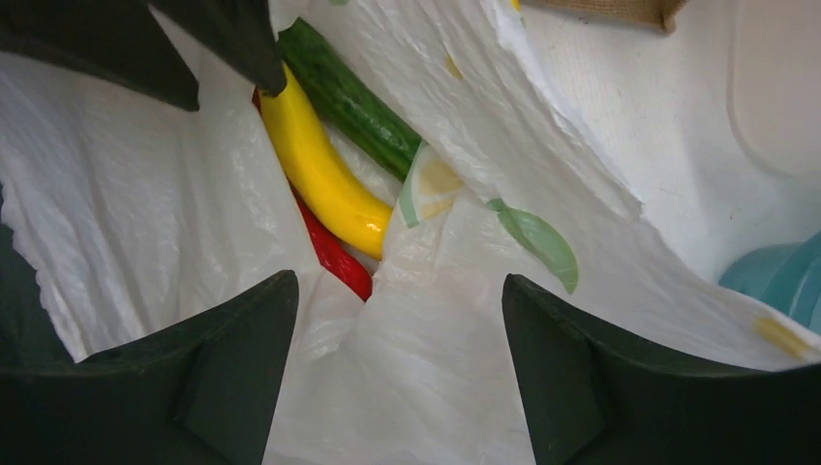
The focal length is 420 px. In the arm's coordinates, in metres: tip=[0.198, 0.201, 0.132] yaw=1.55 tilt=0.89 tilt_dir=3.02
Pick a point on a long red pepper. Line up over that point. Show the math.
Long red pepper: pixel (337, 261)
Going straight down, the gripper lands at: (383, 267)
Offset right in the image ~ -0.025 m
Offset up in the image ~ 0.001 m
Image right, in the arm's axes = (cos(yaw), sin(yaw)) = (cos(1.55), sin(1.55)) = (0.021, 1.000)
Image up, in the arm's axes = (-sin(yaw), cos(yaw)) = (-1.000, 0.021)
Move = offset right * image right + offset up * image up = -0.025 * (0.021, 1.000) + 0.001 * (-1.000, 0.021) = (-0.002, -0.025) m
New position = tip + move = (0.198, 0.201) + (-0.002, -0.025) = (0.196, 0.176) m
Length of the move = sqrt((-0.002)**2 + (-0.025)**2) = 0.025 m
Already lined up (within 0.02 m)? 0.025 >= 0.02, so no
